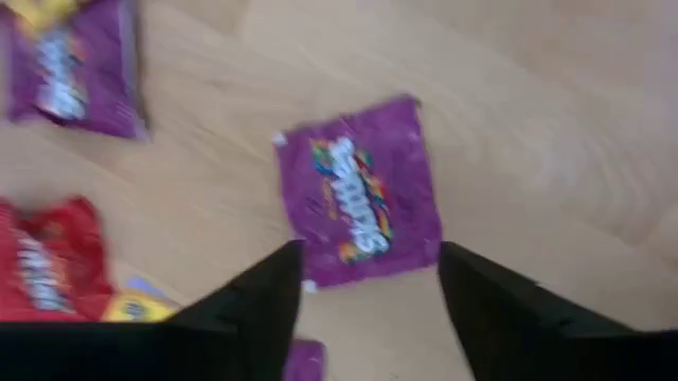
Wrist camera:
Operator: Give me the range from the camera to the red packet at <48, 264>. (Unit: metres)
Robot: ~0.188 m
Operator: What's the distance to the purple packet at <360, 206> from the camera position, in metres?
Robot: ~0.161 m
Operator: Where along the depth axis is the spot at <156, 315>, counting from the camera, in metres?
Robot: ~0.197 m
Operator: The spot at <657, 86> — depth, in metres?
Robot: ~0.145 m
